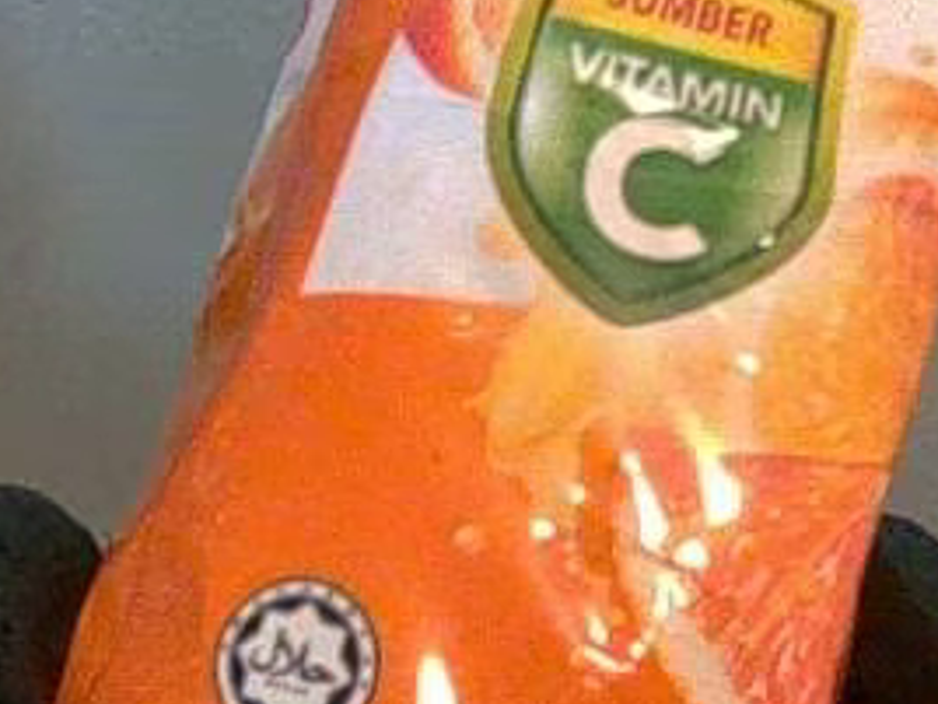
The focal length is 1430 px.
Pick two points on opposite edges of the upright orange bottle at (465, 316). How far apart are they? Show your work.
True size ≈ 4.1 cm
Endpoints: (218, 259), (907, 418)
Size in pixels = √((907 − 218)² + (418 − 259)²) = 707 px
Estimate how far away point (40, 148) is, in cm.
61.0
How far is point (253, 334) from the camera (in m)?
0.080
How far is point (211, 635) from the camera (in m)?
0.073
